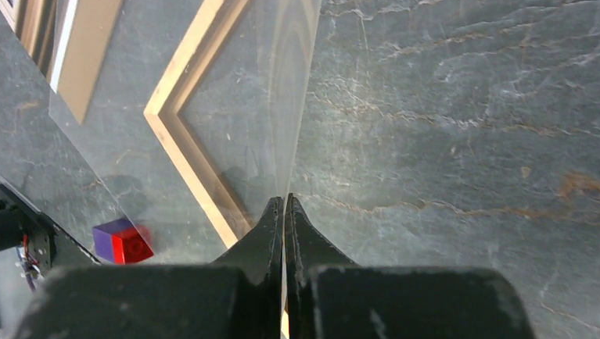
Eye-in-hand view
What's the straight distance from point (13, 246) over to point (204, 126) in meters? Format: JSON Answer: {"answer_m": 0.460}
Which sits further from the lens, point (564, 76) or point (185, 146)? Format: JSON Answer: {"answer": "point (185, 146)"}
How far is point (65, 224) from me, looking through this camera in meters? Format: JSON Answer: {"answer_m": 0.454}
